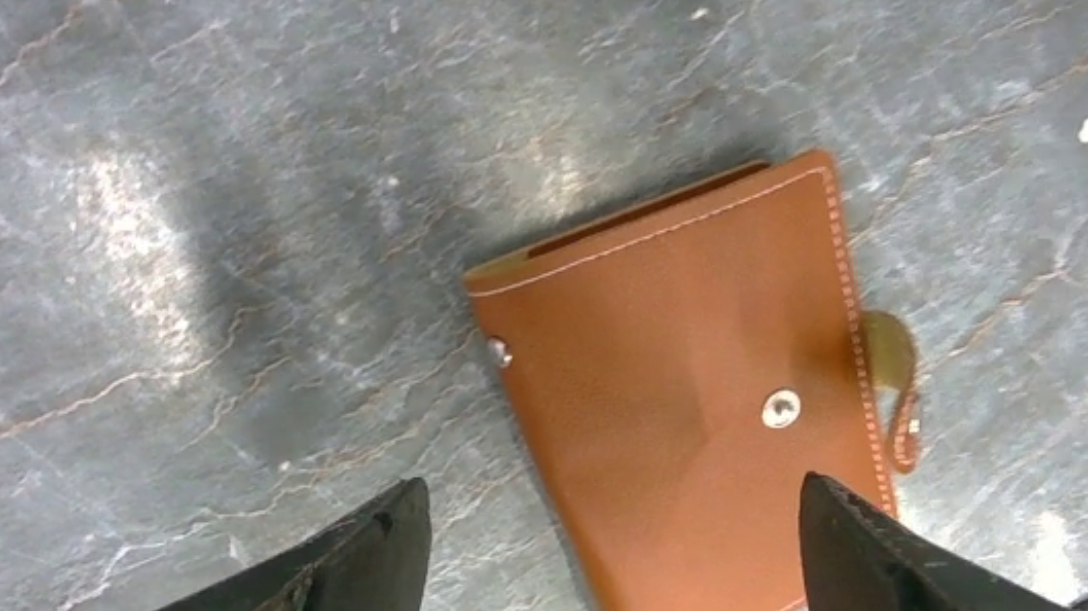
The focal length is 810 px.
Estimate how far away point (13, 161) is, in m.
0.132
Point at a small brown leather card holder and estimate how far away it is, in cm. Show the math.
Location: (683, 447)
Opposite edges: (542, 482), (909, 336)
Span in pixels = √((909 - 542)² + (482 - 336)²) = 395 px
Physical span ≈ 9.0 cm
Depth = focal length · physical span / span in pixels = 810 · 9.0 / 395 = 18.5 cm
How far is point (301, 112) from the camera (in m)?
0.144
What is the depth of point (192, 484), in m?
0.157
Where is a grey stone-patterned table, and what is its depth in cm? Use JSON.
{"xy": [200, 149], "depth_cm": 14.0}
